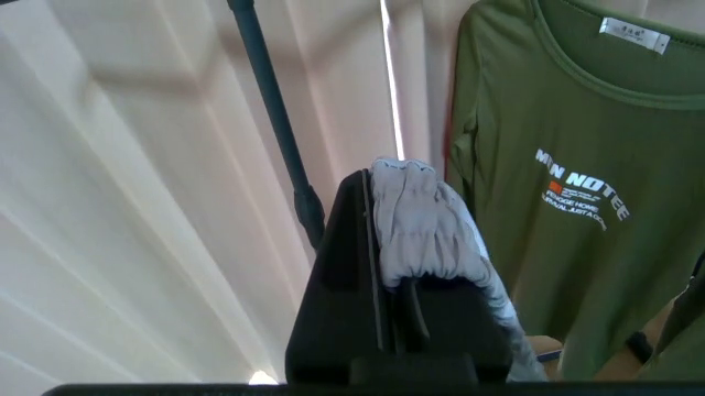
- camera range to pixel 636,166: 37.3 centimetres.
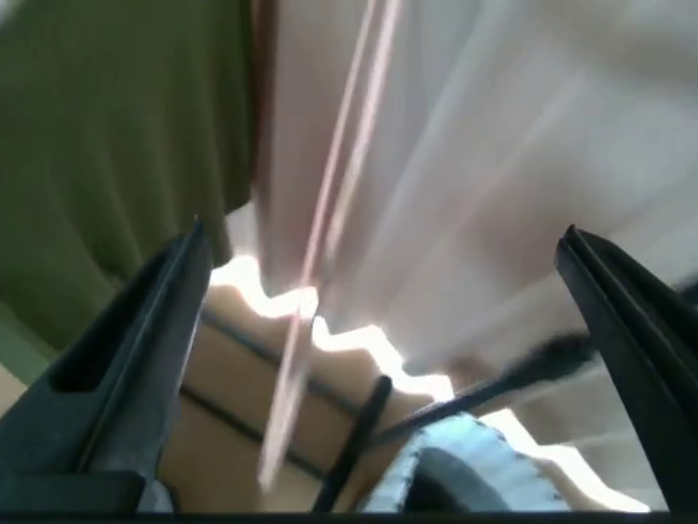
- camera range to pixel 663,34: 30.3 centimetres.
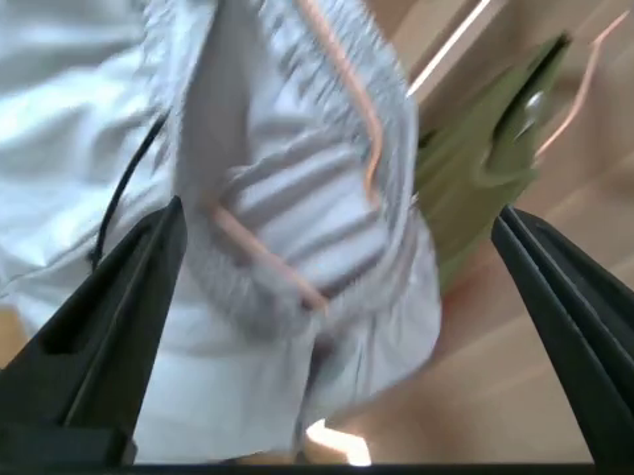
- camera range to pixel 507,31: 48.9 centimetres.
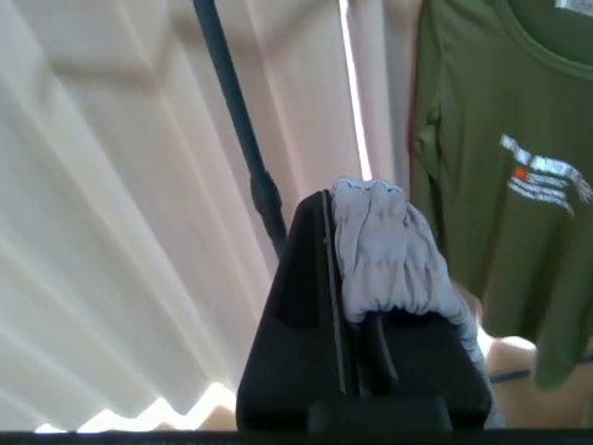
- camera range to pixel 274,200: 50.1 centimetres.
